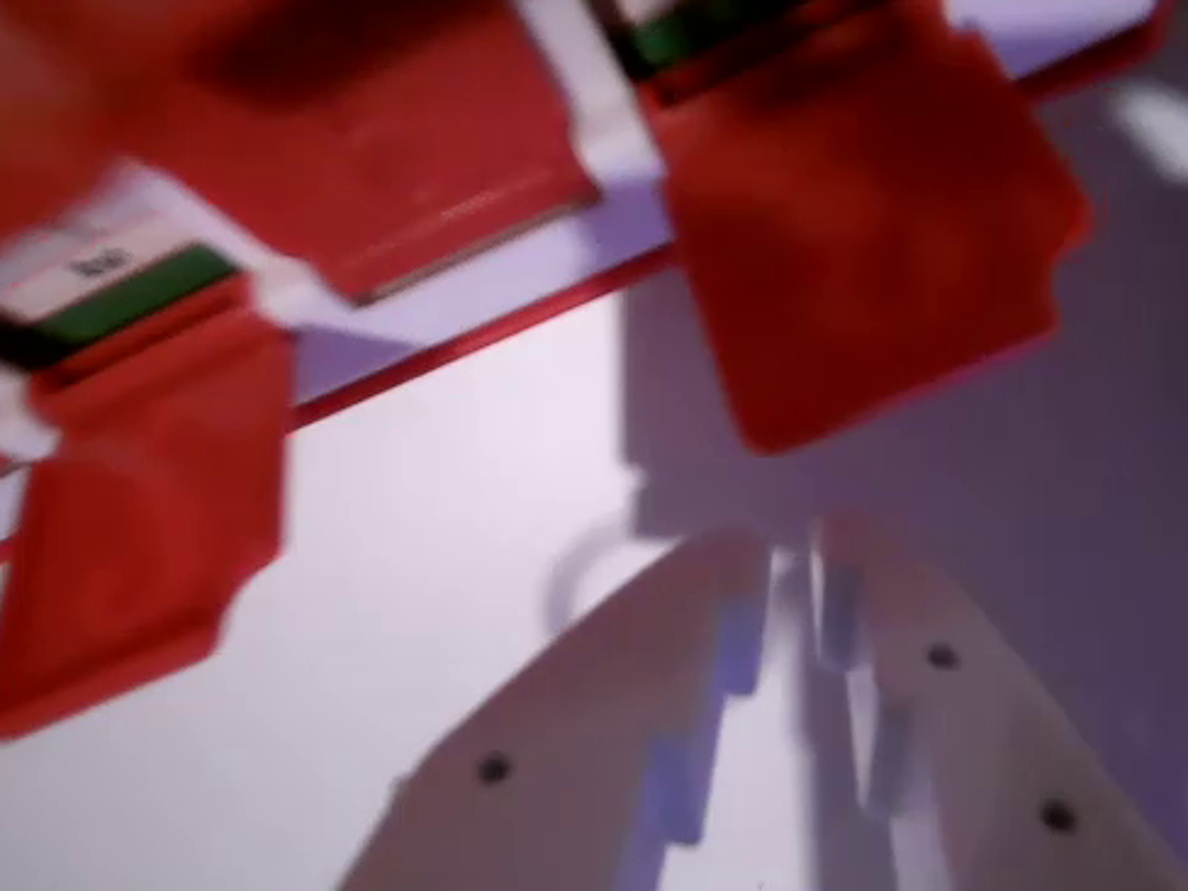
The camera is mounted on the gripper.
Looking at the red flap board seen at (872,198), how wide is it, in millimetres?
Just about 28mm.
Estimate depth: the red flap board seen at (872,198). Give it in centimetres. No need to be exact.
6cm from the camera.
